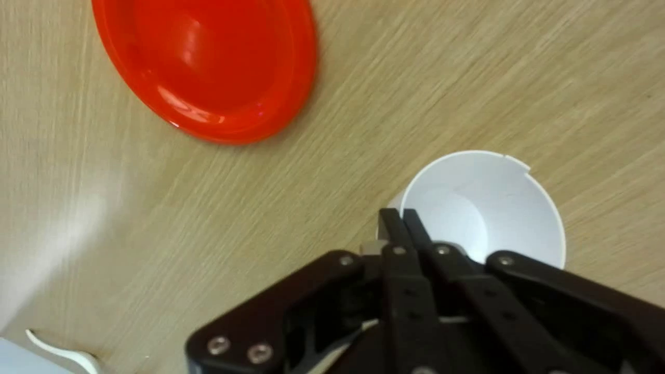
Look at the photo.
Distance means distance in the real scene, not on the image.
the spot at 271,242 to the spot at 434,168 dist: 18.2 cm
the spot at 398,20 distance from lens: 19.8 cm
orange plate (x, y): 218,62
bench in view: yes
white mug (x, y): 493,202
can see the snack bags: no
